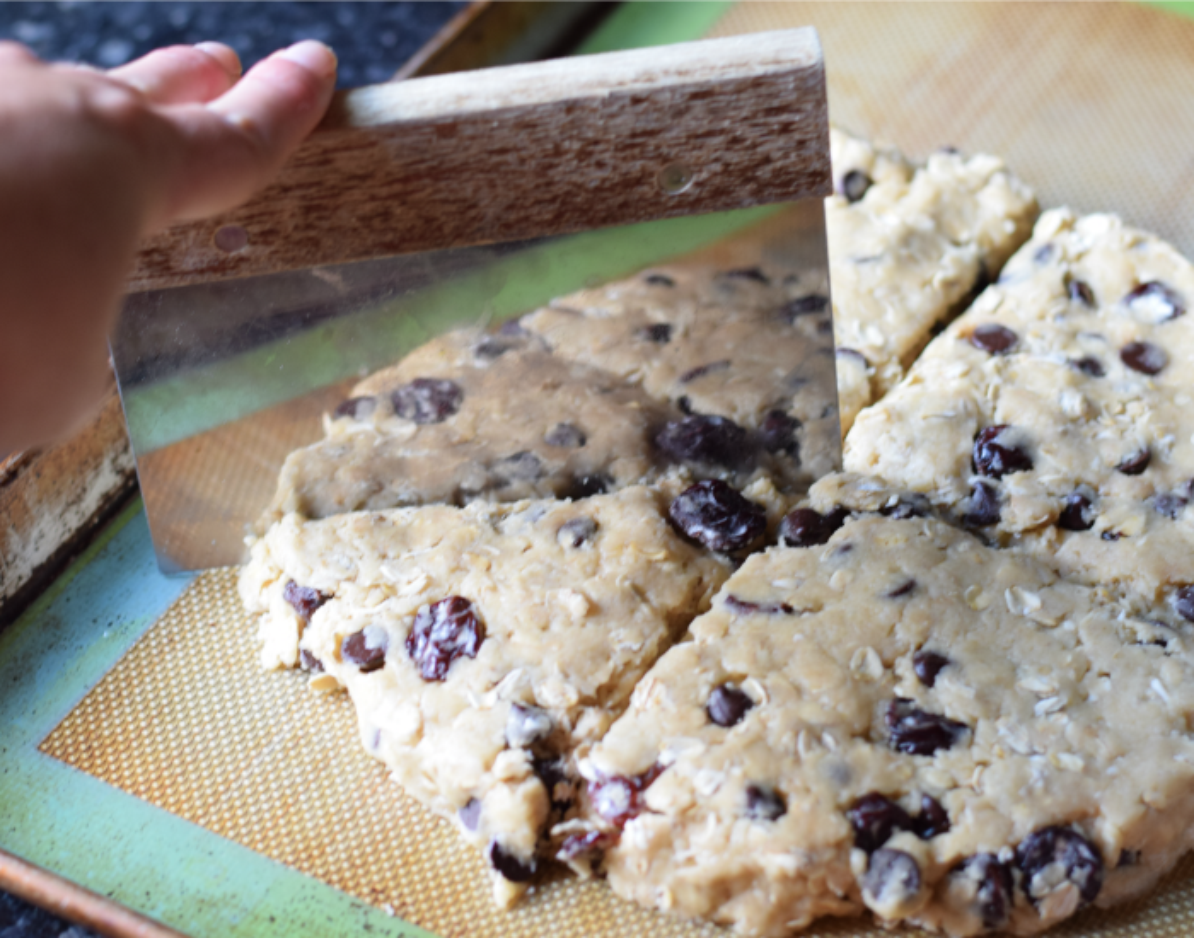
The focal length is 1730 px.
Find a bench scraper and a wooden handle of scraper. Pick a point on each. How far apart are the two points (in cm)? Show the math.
Bench scraper: pixel (454, 249), depth ~ 36.6 cm
Wooden handle of scraper: pixel (524, 157), depth ~ 35.6 cm
Difference in the image plane ~ 2.3 cm
Depth difference = 36.6 - 35.6 = 1.0 cm
Straight-line distance = sqrt(difference in the image plane**2 + depth difference**2) = sqrt(2.3**2 + 1.0**2) = 2.5 cm
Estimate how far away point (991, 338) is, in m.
0.42
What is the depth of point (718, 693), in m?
0.35
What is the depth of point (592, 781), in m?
0.35
